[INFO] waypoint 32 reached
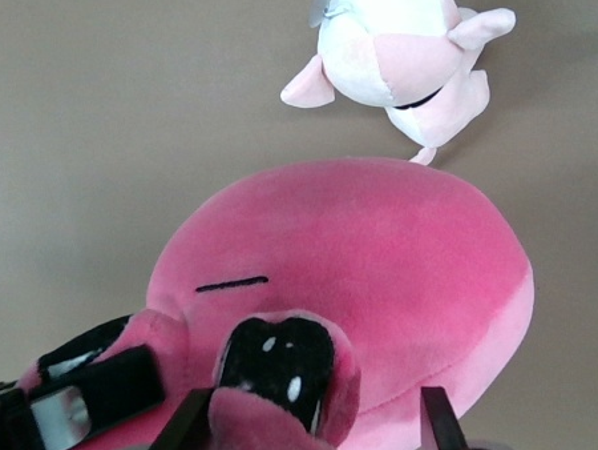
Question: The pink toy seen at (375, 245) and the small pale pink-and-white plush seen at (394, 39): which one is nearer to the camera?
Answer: The pink toy.

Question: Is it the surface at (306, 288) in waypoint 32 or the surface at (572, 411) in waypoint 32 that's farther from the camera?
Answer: The surface at (572, 411) in waypoint 32.

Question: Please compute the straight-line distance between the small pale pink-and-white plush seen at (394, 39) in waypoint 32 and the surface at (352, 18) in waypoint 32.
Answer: 3.1 centimetres.

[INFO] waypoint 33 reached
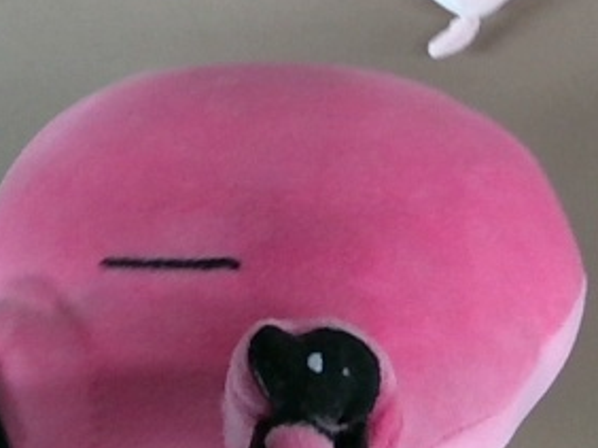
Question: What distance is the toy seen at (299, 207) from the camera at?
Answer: 19.6 centimetres.

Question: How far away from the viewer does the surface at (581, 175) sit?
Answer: 48.5 centimetres.

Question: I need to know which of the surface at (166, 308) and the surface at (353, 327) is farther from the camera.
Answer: The surface at (166, 308).

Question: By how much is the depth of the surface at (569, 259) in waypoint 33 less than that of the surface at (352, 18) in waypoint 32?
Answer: 14.3 centimetres.

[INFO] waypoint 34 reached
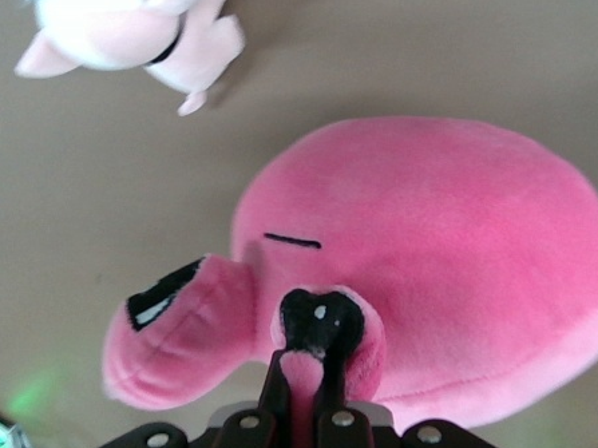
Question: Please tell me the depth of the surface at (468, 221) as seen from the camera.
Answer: 19.8 centimetres.

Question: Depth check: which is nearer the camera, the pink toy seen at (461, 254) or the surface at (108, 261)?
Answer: The pink toy seen at (461, 254).

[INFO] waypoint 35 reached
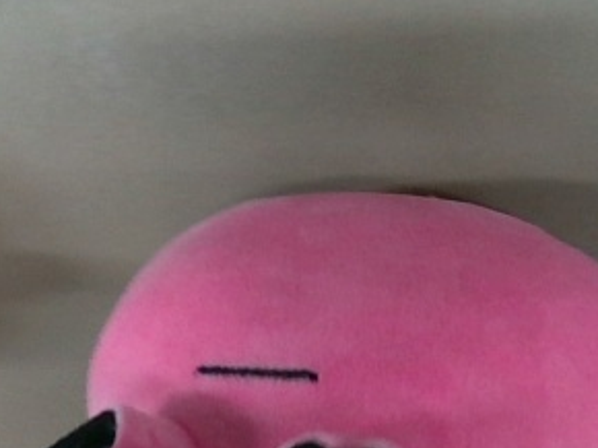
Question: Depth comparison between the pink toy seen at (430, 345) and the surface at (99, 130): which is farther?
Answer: The surface at (99, 130).

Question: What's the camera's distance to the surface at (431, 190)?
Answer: 30.4 centimetres.

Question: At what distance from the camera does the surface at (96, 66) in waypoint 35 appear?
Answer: 34.6 centimetres.

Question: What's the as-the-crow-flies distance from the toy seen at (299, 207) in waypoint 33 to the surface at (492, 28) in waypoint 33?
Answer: 32.4 centimetres.

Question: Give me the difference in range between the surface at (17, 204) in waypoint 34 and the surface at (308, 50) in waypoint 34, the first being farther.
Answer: 22.5 centimetres.

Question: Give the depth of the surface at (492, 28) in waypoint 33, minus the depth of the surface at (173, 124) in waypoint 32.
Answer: -16.0 centimetres.

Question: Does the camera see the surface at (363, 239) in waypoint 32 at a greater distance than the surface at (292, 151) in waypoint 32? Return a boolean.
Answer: False

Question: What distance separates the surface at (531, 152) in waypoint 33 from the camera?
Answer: 49.3 centimetres.

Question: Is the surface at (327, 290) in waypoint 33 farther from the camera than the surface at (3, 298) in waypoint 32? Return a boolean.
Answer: False

